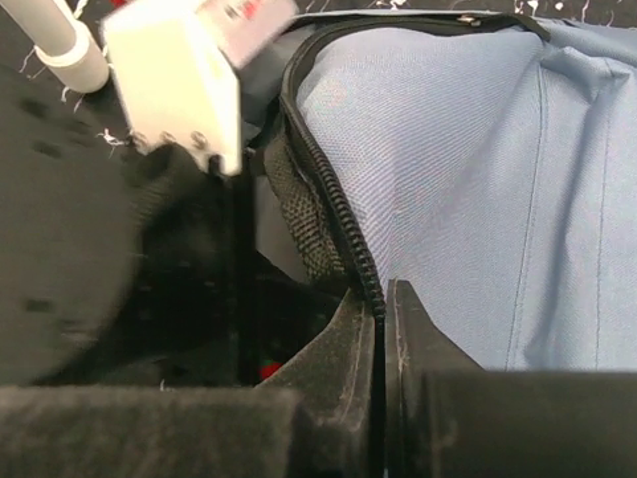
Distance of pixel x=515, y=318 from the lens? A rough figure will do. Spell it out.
twenty-nine centimetres

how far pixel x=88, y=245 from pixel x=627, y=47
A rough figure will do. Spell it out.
thirty-five centimetres

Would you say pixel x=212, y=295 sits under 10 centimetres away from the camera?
no

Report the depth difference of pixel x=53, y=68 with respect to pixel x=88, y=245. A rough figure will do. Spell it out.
twenty-nine centimetres

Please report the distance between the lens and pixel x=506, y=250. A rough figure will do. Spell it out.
thirty centimetres

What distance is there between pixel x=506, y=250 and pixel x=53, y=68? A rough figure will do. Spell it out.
thirty-one centimetres

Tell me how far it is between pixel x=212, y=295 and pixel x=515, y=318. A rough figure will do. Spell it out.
seventeen centimetres

